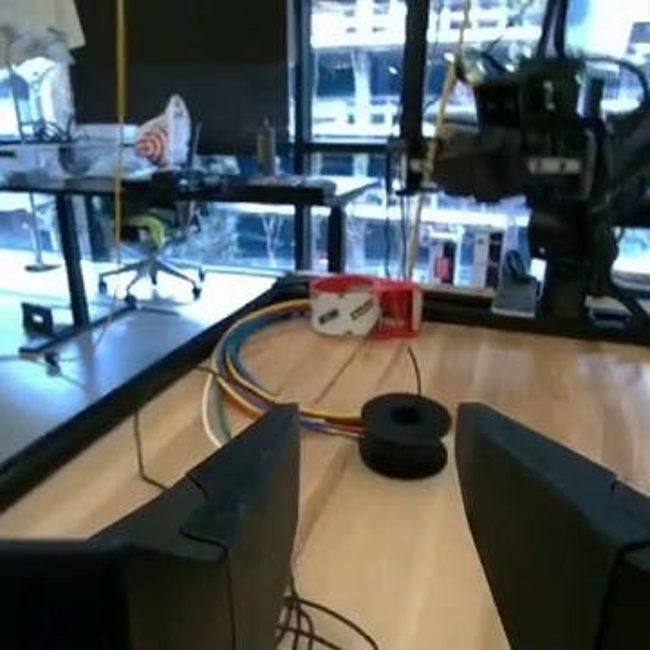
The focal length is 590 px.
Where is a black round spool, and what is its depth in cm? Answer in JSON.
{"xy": [405, 417], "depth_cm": 44.9}
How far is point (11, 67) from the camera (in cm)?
361.1
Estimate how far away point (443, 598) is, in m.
0.318
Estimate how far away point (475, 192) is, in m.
0.516
